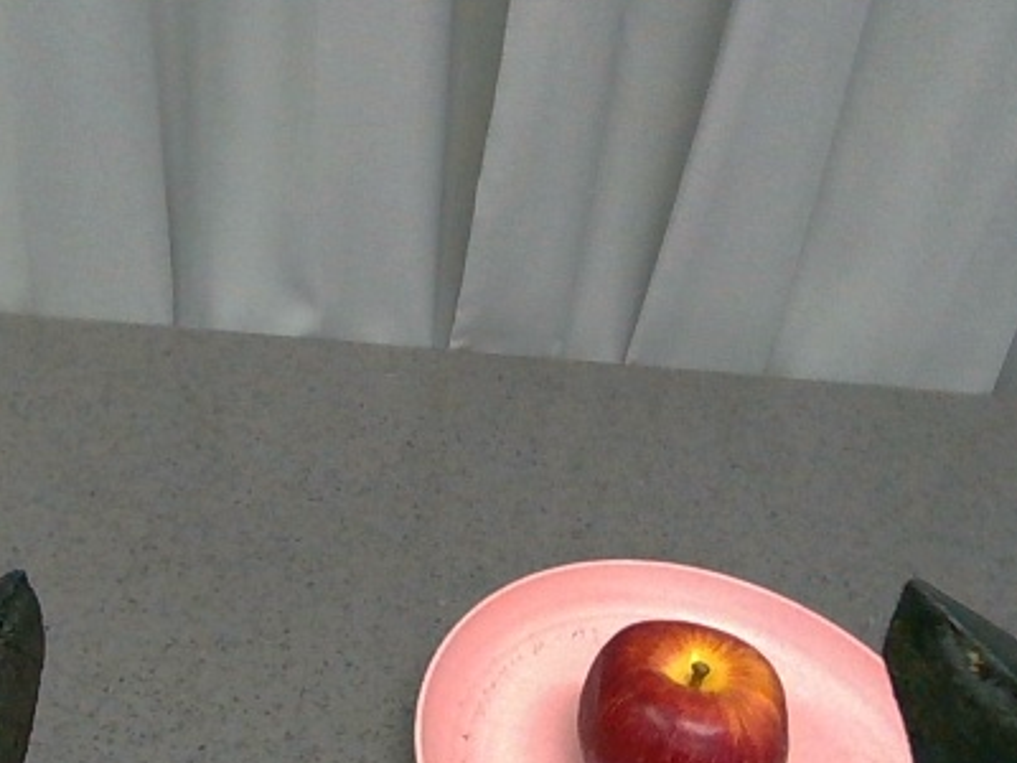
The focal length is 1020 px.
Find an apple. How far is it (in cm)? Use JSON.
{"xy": [682, 703], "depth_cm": 36.4}
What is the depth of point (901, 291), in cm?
68.1
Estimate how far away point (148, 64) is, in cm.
63.8
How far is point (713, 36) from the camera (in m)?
0.607
